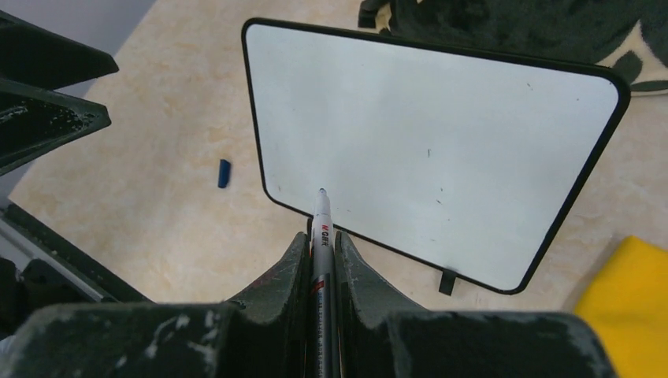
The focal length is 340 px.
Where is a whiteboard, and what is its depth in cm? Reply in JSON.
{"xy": [443, 139], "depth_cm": 26.7}
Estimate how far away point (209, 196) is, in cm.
47.8
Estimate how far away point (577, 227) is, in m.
0.349
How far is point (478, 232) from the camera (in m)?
0.296
